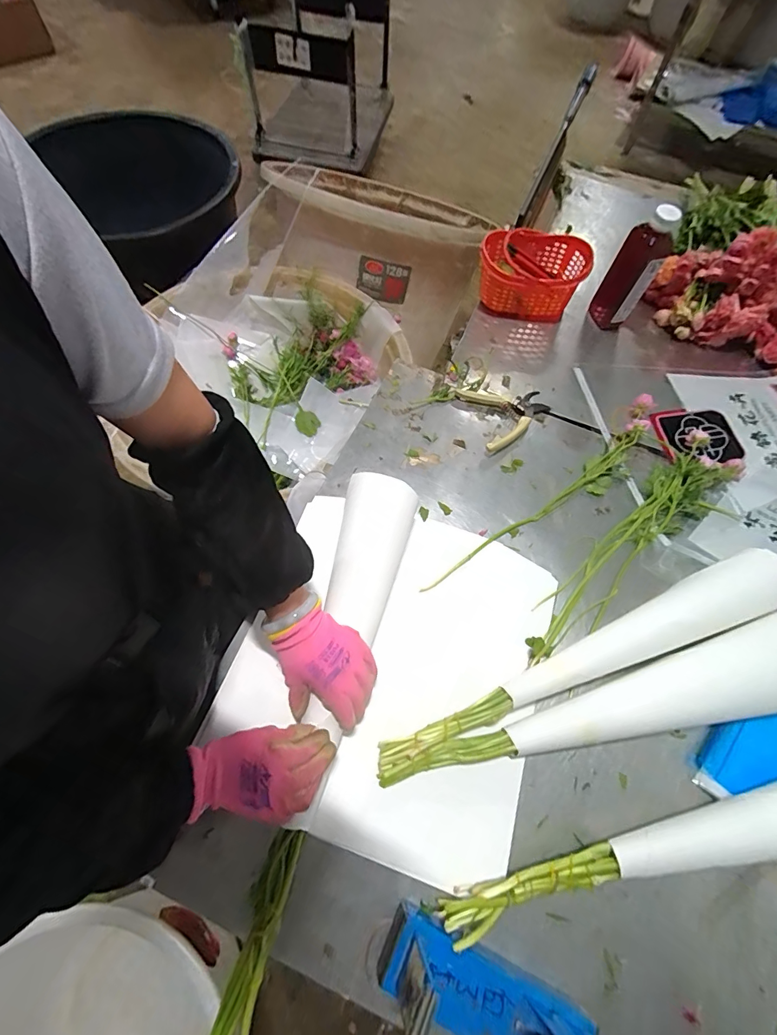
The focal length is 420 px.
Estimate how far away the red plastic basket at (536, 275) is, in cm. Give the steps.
Endpoints: (480, 266), (593, 266)
True size ≈ 21.8 cm
Size in pixels = 593 - 480 = 113 px
Distance = focal length * true size / size in pixels = 420 * 21.8 / 113 = 81.0 cm
